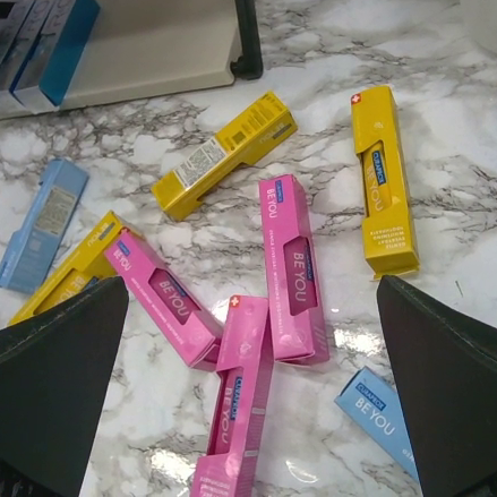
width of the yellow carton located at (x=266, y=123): 3.9 centimeters
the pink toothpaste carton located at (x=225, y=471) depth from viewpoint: 31.7 centimeters
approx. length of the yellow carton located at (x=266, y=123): 15.5 centimeters
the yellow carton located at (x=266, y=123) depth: 43.0 centimeters
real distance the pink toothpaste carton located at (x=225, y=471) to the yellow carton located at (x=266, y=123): 29.9 centimeters
